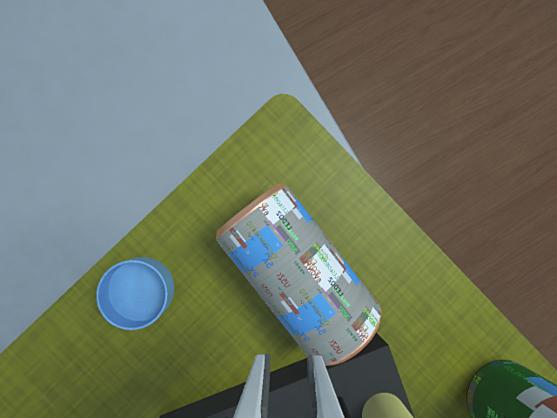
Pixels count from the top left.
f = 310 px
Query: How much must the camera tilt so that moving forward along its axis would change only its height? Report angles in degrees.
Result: 4°
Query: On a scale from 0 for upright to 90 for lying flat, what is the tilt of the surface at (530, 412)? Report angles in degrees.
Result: 0°
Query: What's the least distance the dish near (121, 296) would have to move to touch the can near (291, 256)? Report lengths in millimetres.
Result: 54 millimeters
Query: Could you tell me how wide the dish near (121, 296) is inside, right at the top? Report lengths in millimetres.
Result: 50 millimeters
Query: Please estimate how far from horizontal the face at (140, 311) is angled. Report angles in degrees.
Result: 0°
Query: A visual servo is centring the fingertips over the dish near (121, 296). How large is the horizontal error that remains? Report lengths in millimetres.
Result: 112 millimeters
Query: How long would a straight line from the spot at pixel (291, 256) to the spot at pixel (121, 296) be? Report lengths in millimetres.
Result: 153 millimeters
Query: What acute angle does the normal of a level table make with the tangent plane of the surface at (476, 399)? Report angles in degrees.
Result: 0°
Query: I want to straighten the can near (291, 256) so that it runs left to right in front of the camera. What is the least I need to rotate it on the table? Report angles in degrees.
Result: 52°
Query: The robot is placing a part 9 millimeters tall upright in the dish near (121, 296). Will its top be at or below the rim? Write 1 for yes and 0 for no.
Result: 1
